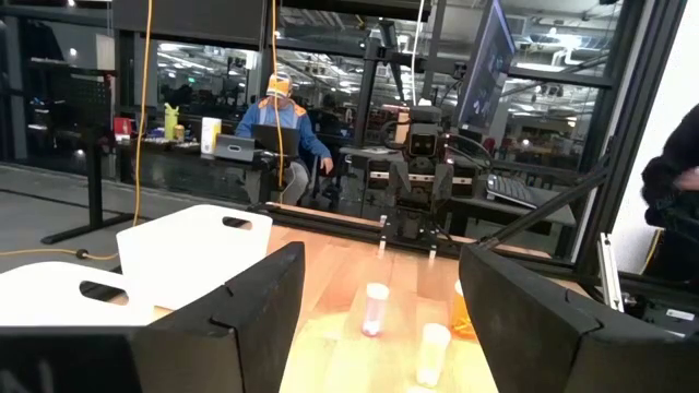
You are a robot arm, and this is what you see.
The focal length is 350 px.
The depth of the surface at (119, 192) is 3314 mm.
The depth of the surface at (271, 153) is 2048 mm.
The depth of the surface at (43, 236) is 2309 mm.
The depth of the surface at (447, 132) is 612 mm.
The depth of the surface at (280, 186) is 2139 mm.
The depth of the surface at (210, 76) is 3184 mm.
